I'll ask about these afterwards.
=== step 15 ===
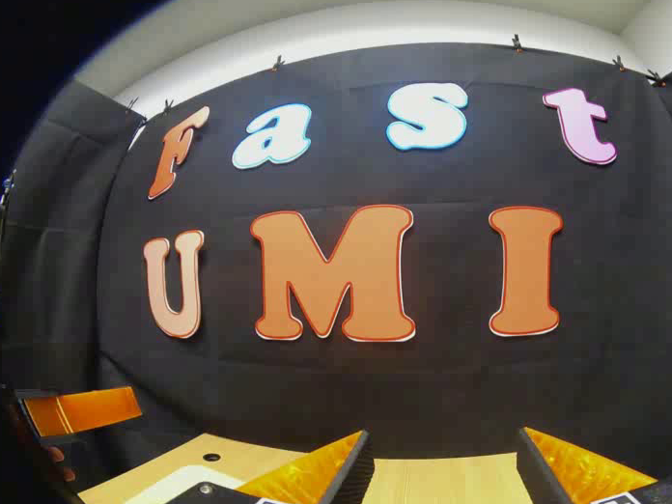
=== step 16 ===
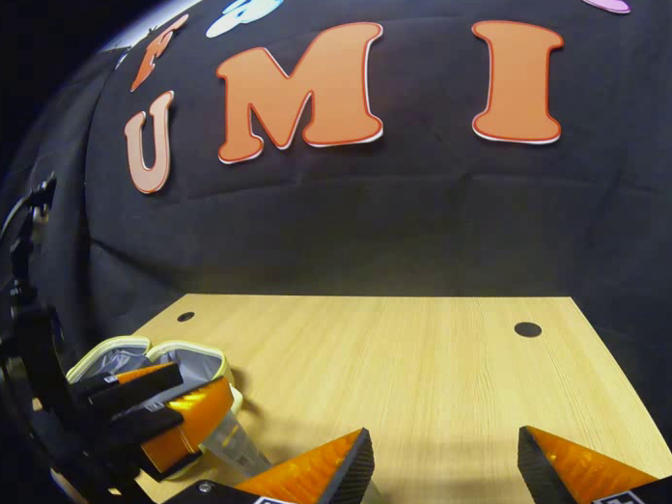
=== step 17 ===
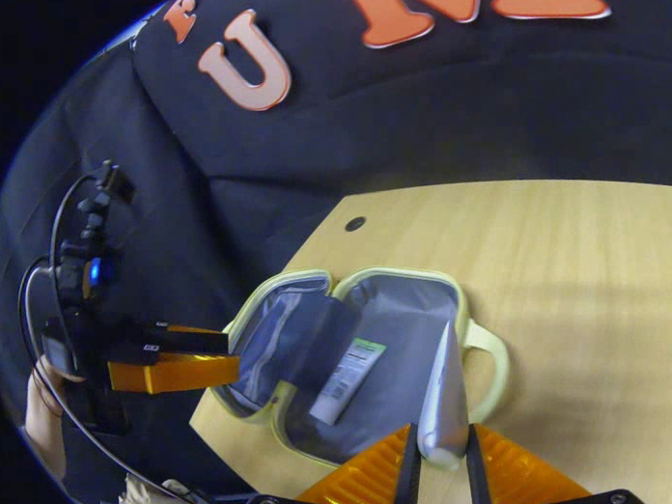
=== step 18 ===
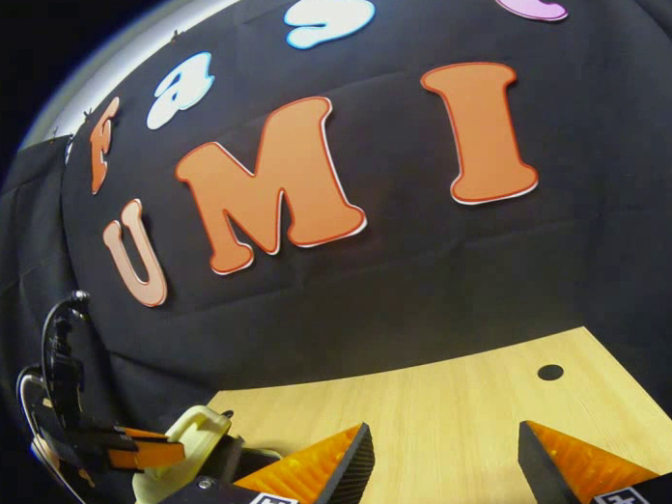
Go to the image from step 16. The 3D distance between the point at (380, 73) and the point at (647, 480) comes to 614 mm.
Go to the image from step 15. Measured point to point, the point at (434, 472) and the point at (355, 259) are 556 mm apart.
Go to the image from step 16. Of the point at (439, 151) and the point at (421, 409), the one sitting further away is the point at (439, 151).
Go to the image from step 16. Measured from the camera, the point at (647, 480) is 32 mm away.
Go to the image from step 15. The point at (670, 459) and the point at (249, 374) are 1098 mm apart.
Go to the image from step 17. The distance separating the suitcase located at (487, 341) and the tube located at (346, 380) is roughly 192 mm.
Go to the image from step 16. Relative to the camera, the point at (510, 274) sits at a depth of 554 mm.
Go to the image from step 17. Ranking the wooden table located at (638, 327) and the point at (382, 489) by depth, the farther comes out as the wooden table located at (638, 327).
